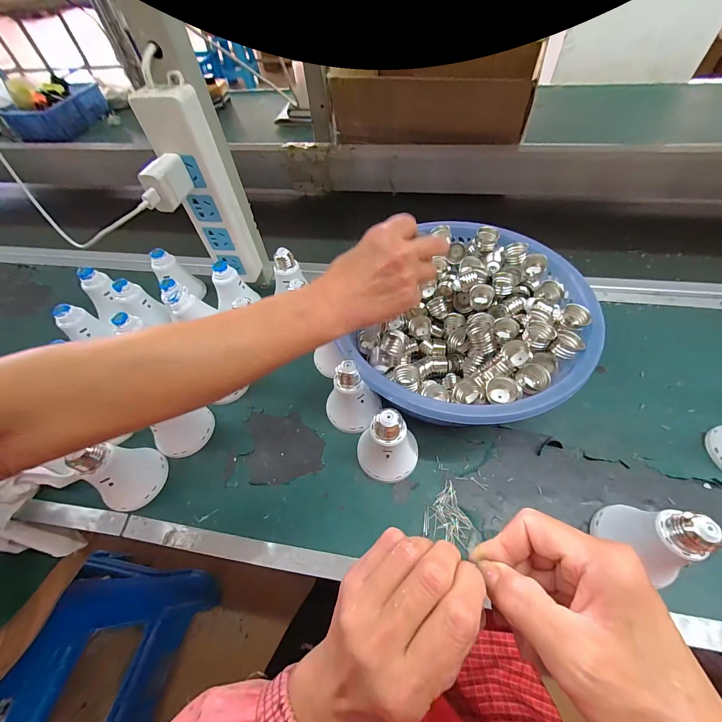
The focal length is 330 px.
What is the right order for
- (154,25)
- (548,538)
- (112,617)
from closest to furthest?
(548,538) → (154,25) → (112,617)

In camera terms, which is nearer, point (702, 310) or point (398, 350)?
point (398, 350)

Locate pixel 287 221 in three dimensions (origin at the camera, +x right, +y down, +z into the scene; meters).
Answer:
(-0.168, -0.318, 0.743)

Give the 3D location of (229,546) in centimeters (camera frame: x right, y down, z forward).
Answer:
(-12.6, 17.7, 31.1)

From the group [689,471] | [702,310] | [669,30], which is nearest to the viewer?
[689,471]

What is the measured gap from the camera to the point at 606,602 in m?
0.160

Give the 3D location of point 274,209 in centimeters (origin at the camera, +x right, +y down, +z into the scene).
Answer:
(-19.0, -33.3, 71.5)

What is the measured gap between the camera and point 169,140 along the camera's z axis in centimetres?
33.8

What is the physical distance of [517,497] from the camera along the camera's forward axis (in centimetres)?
32.5

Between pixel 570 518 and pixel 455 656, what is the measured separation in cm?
22.1

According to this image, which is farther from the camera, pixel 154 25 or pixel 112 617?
pixel 112 617

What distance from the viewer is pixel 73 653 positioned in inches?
21.44

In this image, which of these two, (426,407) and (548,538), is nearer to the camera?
(548,538)

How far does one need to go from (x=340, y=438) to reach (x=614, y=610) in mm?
262

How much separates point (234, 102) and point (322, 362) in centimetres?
111.3

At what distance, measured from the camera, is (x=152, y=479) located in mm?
342

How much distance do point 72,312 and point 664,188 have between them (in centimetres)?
99.0

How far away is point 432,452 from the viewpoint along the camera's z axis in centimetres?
35.7

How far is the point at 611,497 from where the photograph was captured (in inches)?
12.68

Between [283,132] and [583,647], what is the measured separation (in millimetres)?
1134

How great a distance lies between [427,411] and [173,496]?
0.931 ft

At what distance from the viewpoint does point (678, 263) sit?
0.500 m

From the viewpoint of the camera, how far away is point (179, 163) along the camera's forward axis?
1.140 feet
